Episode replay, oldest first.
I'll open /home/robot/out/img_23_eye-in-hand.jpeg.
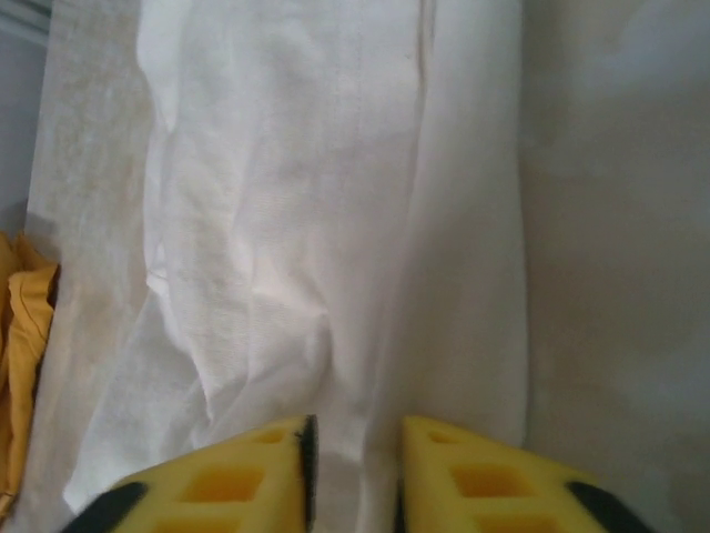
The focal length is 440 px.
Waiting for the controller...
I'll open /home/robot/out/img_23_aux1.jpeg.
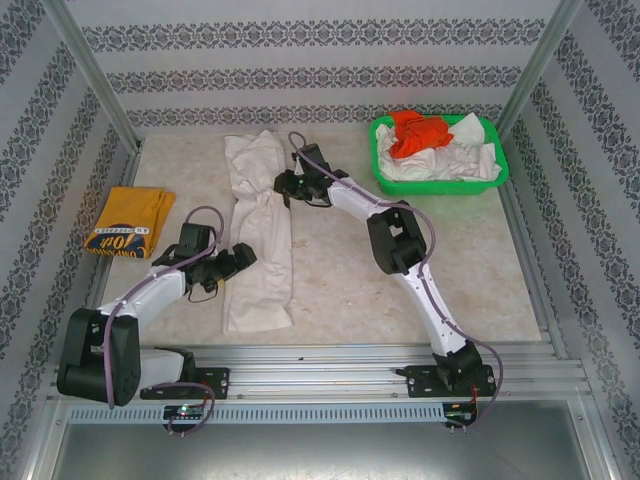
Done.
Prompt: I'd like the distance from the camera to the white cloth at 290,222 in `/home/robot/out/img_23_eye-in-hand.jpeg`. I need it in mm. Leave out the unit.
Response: 122

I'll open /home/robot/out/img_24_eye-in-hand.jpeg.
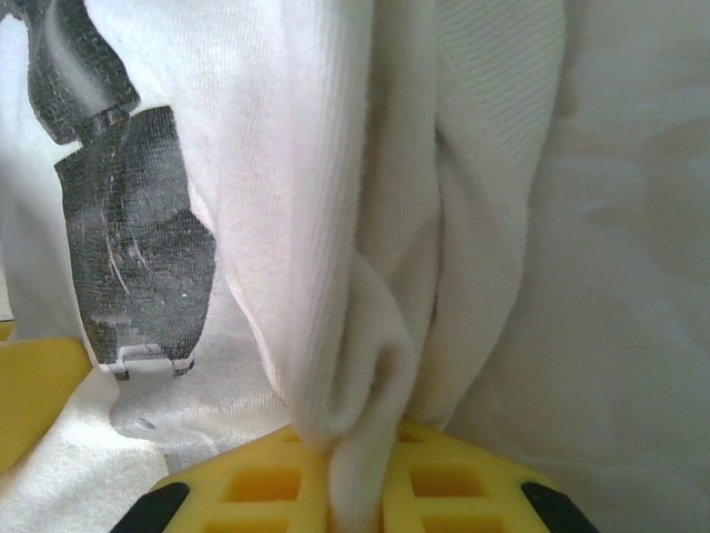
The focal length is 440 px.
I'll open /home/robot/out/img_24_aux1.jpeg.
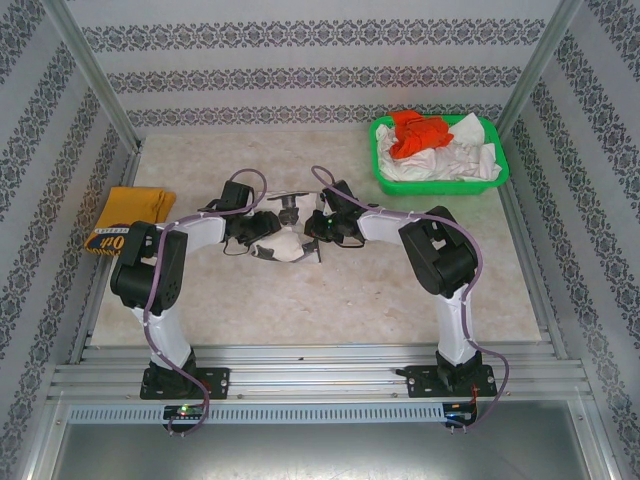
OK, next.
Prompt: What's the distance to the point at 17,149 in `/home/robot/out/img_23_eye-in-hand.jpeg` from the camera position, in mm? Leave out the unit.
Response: 446

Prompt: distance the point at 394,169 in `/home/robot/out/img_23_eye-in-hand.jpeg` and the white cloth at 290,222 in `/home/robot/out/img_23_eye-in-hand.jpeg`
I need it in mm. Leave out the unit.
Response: 34

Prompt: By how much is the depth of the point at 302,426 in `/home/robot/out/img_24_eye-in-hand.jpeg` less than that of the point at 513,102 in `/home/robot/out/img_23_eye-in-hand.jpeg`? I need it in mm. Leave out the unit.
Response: 22

